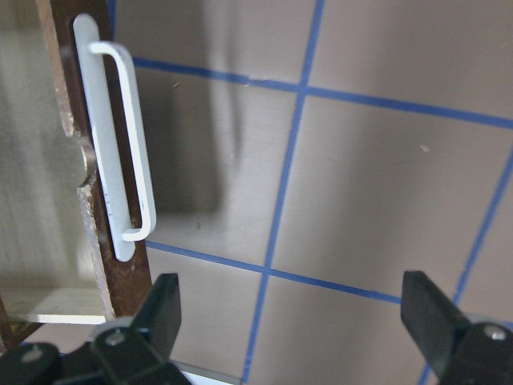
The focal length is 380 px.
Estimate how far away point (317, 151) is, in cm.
44.9
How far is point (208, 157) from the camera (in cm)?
47.7
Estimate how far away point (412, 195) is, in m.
0.444
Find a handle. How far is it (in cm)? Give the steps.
Position in the image: (91, 48)
Edge pixels: (102, 41), (137, 240)
Size in pixels = sqrt((137 - 102)^2 + (240 - 41)^2) = 202 px
Actual size ≈ 15.4 cm
Distance = focal length * actual size / size in pixels = 380 * 15.4 / 202 = 29.0 cm
